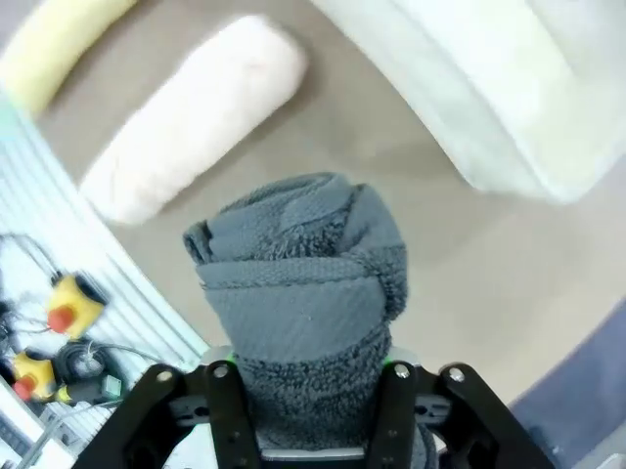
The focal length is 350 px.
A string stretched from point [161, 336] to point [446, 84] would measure 52 centimeters.
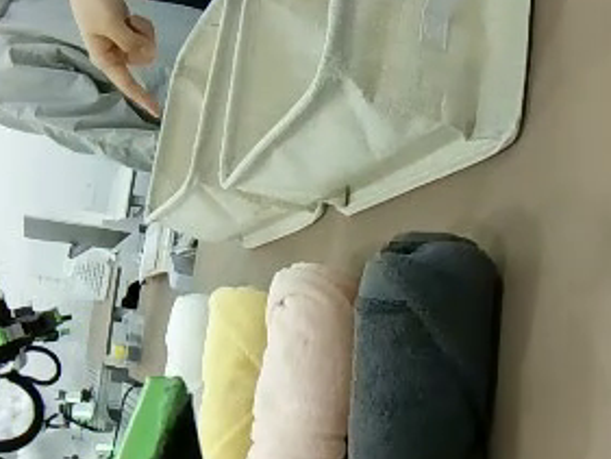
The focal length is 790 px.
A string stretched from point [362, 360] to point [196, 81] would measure 63 centimeters.
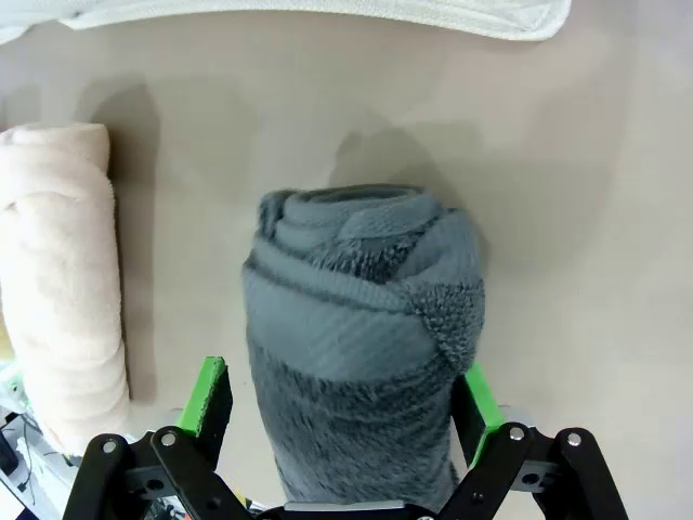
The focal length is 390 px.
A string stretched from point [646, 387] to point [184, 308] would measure 25 centimeters.
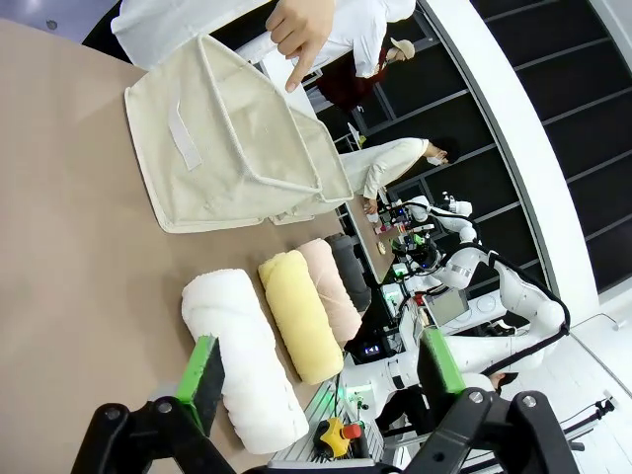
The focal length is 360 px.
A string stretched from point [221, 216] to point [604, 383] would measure 411 centimeters.
